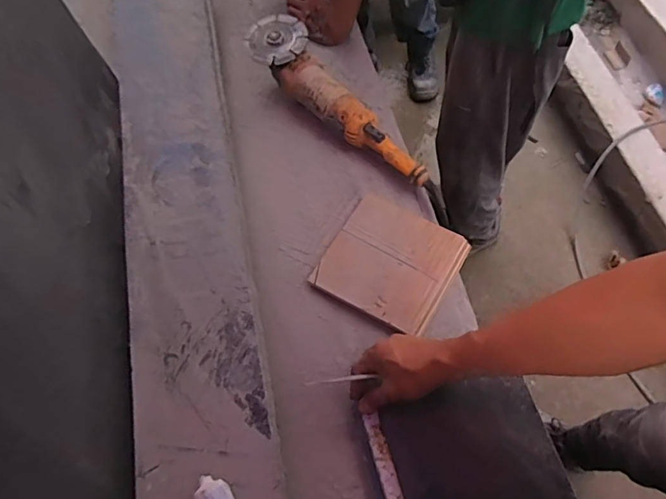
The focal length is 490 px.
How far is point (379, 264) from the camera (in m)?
0.696
